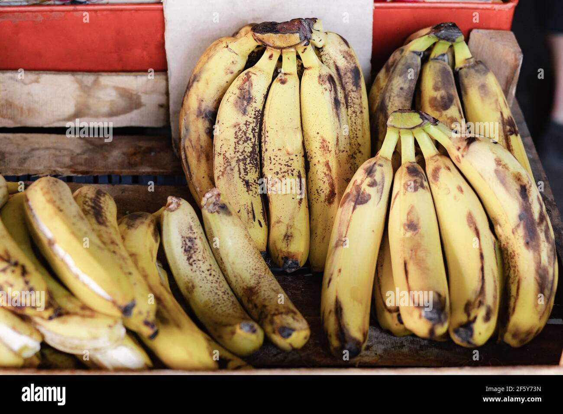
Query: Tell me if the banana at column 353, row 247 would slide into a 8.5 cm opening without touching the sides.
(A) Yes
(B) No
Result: A
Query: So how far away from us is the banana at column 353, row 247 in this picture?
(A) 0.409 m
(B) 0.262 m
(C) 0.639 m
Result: C
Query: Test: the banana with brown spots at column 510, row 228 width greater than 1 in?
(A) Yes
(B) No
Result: A
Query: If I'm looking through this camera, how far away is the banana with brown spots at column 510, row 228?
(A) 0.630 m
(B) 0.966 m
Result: A
